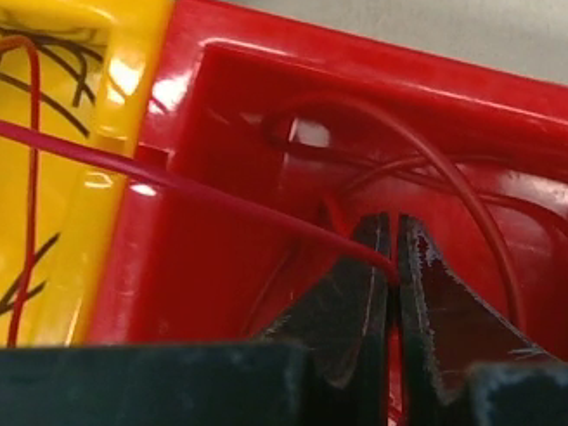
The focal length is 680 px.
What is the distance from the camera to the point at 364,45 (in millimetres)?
130

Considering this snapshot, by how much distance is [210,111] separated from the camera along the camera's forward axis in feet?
0.475

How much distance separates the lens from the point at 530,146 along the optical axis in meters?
0.140

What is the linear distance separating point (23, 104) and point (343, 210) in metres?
0.108

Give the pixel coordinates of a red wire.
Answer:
(59, 144)

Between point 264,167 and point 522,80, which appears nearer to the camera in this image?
point 522,80

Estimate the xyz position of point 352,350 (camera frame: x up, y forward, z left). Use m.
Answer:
(-0.015, 0.078, -0.008)

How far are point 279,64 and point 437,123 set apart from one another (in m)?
0.035

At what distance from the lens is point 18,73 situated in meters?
0.229

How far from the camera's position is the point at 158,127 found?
14.0 cm

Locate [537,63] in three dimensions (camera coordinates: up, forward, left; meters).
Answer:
(0.045, 0.194, -0.076)

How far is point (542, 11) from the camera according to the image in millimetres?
193

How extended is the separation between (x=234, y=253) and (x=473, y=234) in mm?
69

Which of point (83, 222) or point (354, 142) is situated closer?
point (83, 222)

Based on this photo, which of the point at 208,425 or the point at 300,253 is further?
the point at 300,253

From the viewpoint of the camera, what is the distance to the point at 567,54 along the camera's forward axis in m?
0.192

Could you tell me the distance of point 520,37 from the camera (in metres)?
0.195

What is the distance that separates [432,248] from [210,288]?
0.224 feet

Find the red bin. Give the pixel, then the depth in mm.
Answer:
(440, 97), 126 mm
